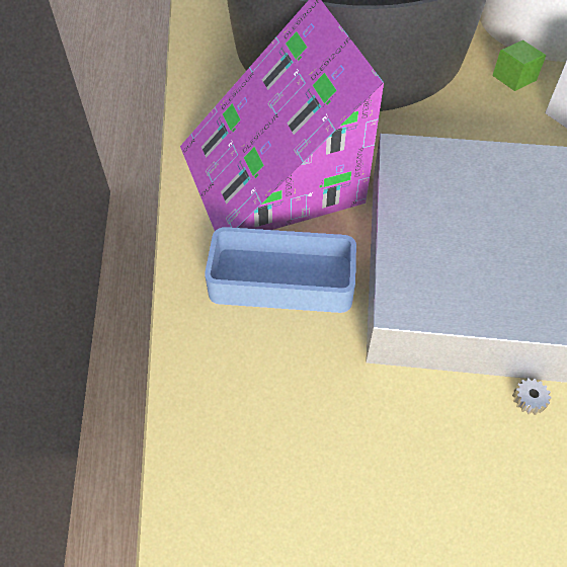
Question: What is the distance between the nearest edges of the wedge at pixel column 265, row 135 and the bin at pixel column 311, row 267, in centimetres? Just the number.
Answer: 0.5

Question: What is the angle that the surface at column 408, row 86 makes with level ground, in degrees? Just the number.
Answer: 84

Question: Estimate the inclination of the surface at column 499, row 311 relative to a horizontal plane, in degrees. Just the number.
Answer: 0

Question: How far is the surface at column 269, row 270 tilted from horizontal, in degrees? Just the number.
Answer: 0

